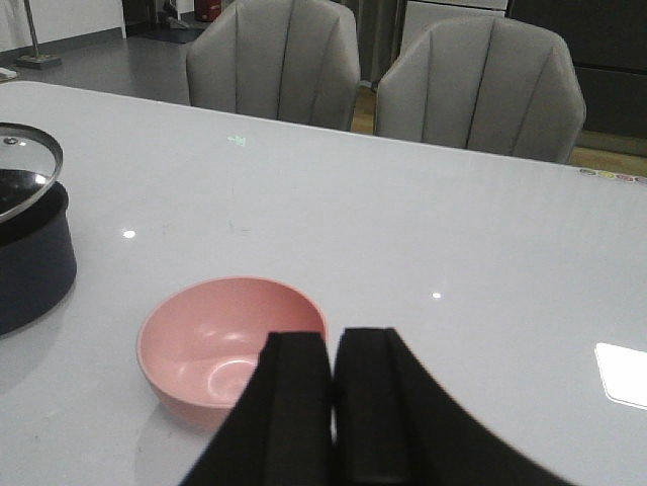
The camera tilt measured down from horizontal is 32°.
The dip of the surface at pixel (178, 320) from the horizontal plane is 65°.
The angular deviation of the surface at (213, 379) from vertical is 83°.
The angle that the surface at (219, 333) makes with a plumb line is 40°.
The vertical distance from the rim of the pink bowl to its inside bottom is 0.052 meters.
